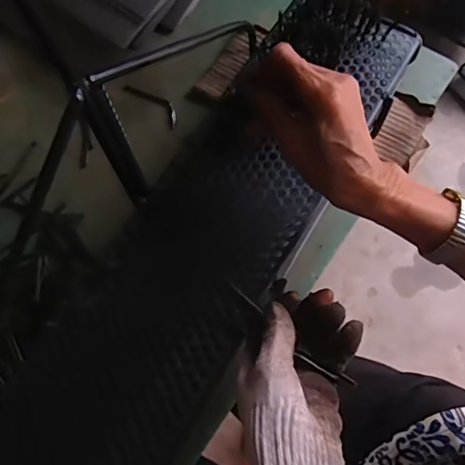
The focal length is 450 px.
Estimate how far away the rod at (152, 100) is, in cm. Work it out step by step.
Endpoints: (126, 85), (175, 126)
True size: about 7.6 cm
Size in pixels = sqrt((175 - 126)^2 + (126 - 85)^2) = 64 px
Depth = focal length * true size / size in pixels = 450 * 7.6 / 64 = 53.4 cm
